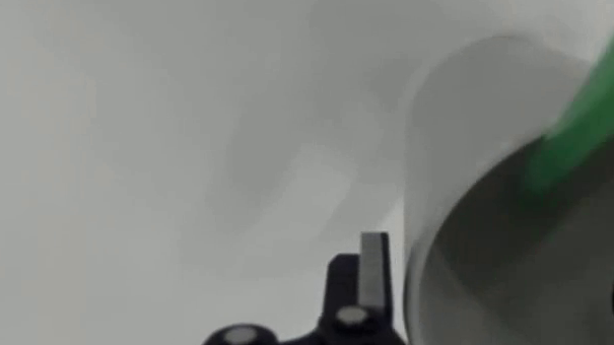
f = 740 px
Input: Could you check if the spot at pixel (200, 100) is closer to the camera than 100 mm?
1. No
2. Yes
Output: 1. No
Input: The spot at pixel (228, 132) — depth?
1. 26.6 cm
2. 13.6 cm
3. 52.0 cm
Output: 1. 26.6 cm
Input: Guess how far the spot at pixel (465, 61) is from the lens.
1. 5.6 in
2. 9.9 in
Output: 2. 9.9 in
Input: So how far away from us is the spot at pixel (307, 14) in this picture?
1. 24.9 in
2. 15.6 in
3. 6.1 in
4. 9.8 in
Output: 4. 9.8 in
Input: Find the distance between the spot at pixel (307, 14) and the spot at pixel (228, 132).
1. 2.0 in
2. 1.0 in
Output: 1. 2.0 in
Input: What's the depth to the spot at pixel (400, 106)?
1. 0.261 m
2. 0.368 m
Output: 1. 0.261 m
